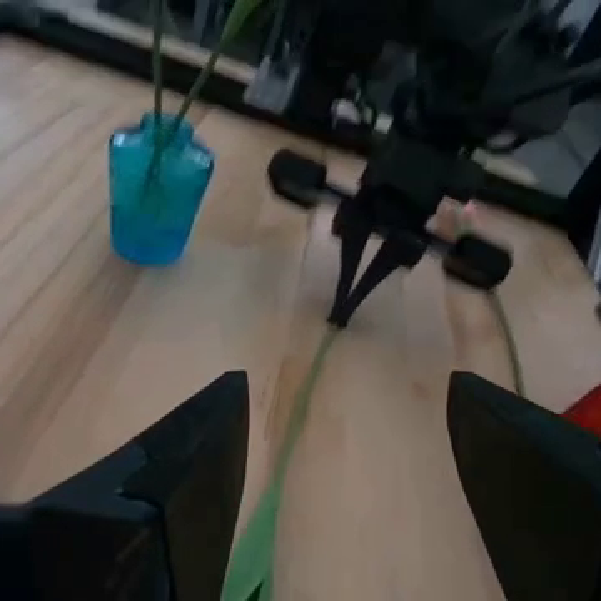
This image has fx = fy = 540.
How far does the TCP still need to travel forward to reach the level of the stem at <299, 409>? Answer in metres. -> Approximately 0.194 m.
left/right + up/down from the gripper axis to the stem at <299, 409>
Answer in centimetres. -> Left: 1.4 cm / down: 11.8 cm.
